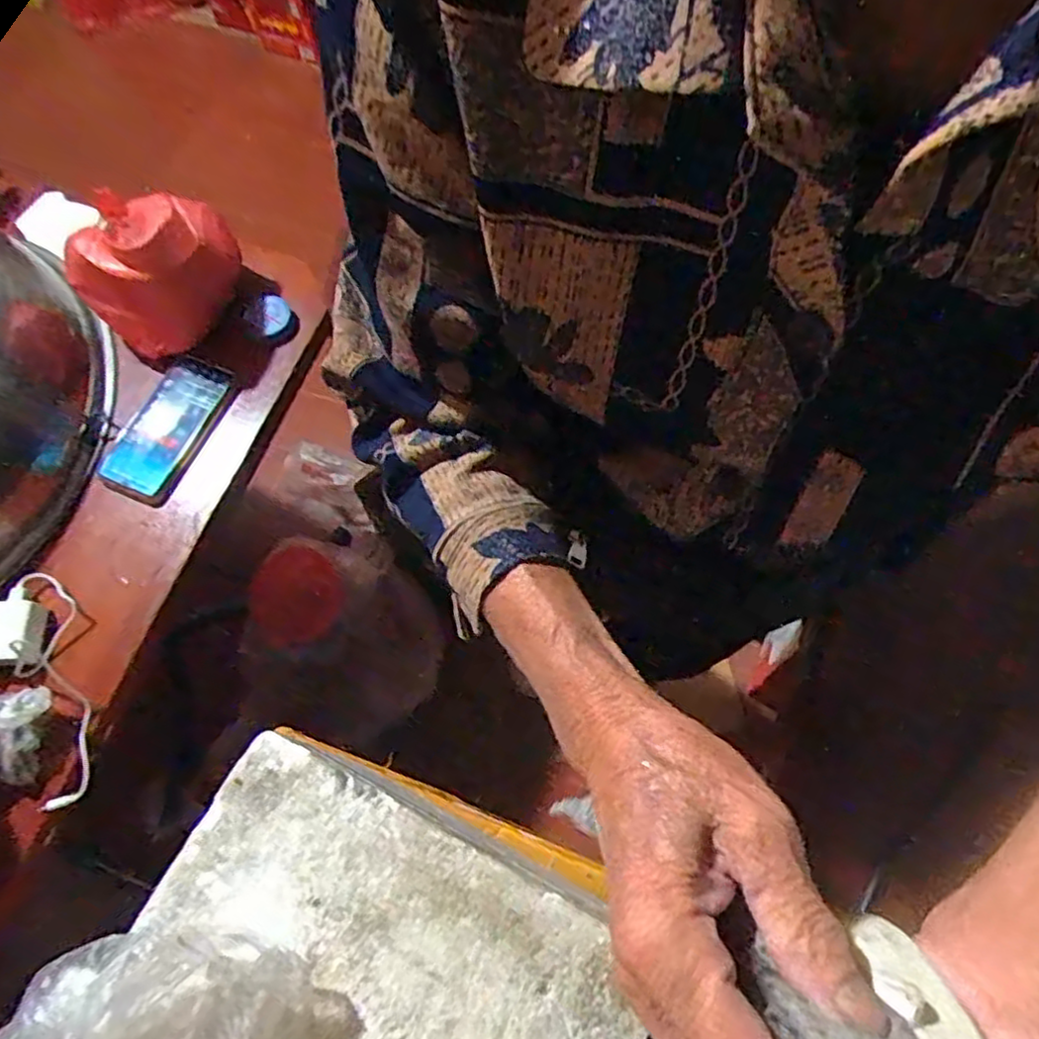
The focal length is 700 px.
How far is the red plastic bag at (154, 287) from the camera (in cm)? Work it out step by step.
Endpoints: (63, 267), (243, 267)
Actual size ≈ 19.3 cm
Size in pixels = 243 − 63 = 180 px
Distance = focal length × actual size ÷ size in pixels = 700 × 19.3 ÷ 180 = 75.1 cm
